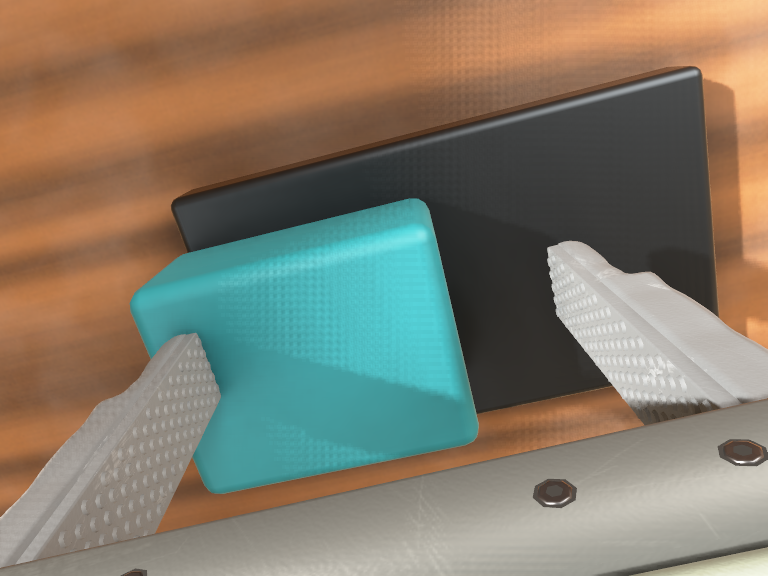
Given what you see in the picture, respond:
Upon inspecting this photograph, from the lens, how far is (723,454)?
6.4cm

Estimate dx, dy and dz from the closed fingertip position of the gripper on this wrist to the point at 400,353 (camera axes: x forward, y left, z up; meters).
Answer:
(0.001, -0.007, -0.009)

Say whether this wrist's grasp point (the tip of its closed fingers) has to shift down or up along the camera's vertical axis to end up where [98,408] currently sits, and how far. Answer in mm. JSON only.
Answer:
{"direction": "down", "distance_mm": 18}

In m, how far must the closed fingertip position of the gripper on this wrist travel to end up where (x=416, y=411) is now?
0.03

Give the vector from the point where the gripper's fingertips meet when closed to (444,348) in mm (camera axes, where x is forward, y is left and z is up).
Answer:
(0, -21, -8)

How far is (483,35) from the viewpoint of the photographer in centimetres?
22.3

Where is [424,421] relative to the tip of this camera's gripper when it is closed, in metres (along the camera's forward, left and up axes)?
(0.009, -0.015, -0.033)

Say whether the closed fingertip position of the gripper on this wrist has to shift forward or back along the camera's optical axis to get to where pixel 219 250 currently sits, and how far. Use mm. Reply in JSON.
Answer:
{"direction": "forward", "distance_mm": 27}

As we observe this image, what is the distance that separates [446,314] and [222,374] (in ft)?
0.24

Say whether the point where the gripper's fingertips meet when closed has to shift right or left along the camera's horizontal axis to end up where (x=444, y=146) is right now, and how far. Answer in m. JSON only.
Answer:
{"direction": "right", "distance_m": 0.024}

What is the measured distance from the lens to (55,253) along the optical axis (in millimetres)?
256

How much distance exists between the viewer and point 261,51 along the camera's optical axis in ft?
0.74

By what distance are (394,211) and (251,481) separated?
0.11 metres

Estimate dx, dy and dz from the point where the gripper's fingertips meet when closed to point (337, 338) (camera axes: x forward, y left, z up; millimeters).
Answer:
(-1, 13, -4)

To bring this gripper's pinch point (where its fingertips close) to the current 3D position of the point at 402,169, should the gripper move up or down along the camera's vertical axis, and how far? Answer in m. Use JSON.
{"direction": "up", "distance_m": 0.055}

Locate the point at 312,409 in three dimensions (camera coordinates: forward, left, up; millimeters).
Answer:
(194, 24, -40)

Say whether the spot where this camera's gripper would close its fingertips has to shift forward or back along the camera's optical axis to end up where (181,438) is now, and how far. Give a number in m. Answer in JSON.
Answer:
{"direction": "back", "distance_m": 0.030}

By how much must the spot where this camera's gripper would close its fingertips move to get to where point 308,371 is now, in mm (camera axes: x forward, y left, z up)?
(4, 22, -15)

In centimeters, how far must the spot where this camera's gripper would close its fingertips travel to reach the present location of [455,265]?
5.6

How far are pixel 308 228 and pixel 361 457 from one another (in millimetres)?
82
